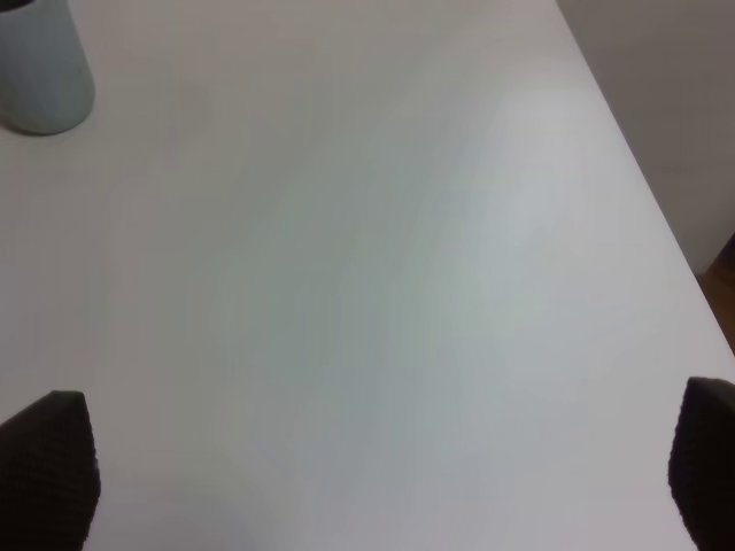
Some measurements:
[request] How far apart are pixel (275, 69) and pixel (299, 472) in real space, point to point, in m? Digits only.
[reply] 0.297
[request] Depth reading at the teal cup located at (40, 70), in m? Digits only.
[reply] 0.394
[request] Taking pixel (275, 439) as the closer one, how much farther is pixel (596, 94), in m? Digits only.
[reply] 0.178
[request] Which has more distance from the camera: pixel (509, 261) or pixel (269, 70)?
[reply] pixel (269, 70)
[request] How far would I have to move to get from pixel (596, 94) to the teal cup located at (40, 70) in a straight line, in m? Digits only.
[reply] 0.358
